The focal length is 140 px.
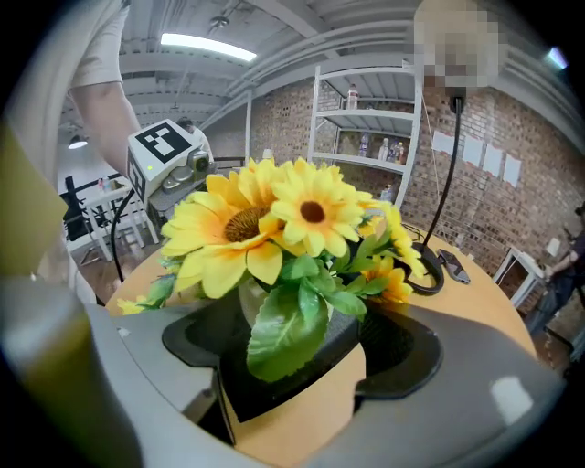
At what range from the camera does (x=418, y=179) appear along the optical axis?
1208 millimetres

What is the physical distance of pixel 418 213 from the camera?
131.9cm

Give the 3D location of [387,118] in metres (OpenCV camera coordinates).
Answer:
(0.762, -0.919, 0.830)

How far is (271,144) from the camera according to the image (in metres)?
2.509

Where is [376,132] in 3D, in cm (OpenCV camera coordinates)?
(95.7, -114.8, 129.5)

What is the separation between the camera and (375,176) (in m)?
1.514

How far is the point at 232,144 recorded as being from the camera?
3356 mm

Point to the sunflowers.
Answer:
[274, 220]

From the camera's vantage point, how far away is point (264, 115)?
2.340m

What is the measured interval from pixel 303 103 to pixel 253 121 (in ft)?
4.603

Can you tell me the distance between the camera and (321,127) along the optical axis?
5.708 ft

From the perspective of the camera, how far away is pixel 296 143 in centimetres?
213.7

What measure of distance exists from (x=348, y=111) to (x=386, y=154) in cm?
50.4
